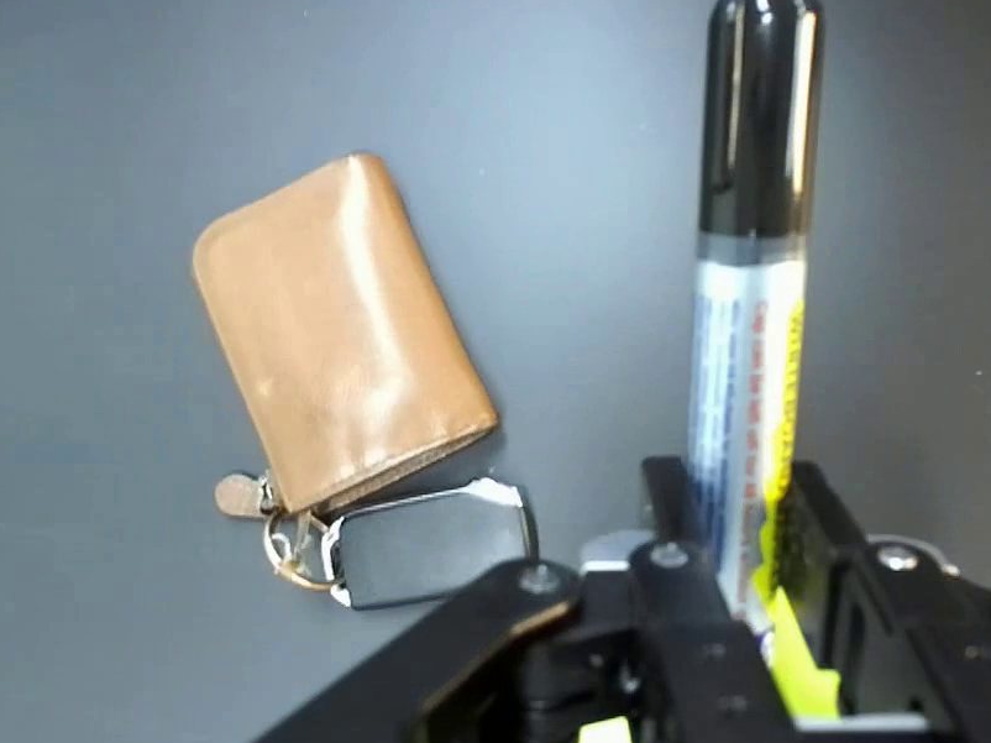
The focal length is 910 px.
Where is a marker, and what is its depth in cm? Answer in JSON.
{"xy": [763, 47], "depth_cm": 13.3}
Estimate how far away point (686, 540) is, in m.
0.134
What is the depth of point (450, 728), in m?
0.097
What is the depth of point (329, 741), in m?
0.091
